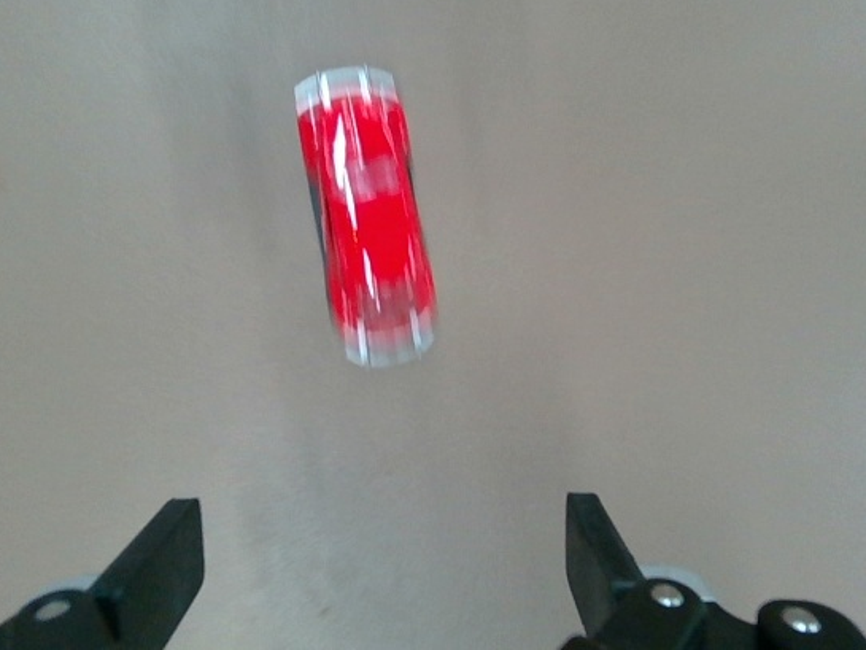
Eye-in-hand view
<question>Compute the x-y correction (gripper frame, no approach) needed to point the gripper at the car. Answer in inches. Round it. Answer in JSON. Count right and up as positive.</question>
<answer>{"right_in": -1, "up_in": 4}</answer>
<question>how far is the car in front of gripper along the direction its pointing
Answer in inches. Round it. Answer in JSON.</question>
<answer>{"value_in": 3}</answer>
